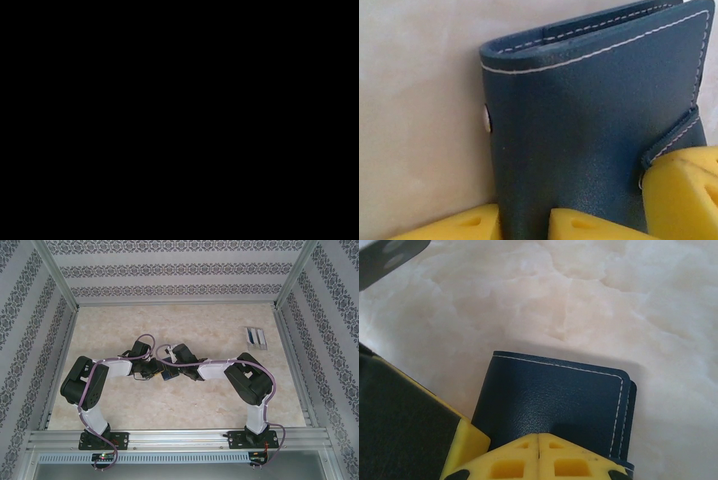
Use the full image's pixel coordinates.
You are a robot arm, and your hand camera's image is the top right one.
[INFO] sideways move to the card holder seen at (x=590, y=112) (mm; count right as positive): 15
